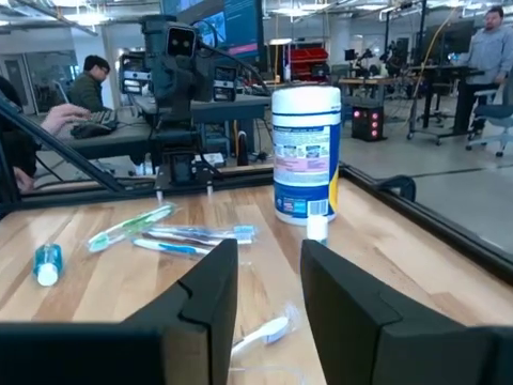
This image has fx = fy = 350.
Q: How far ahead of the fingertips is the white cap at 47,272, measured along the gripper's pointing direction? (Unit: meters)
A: 0.289 m ahead.
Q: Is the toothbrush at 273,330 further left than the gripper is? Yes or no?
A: No.
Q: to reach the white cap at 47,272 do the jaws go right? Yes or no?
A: No.
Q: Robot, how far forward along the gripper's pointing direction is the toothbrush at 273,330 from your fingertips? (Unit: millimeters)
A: Approximately 169 mm.
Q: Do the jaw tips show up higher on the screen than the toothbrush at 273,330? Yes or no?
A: Yes.
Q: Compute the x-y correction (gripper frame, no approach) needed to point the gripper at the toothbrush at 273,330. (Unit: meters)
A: You'd move 0.024 m to the right and 0.184 m down.
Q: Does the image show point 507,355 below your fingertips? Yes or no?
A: Yes.
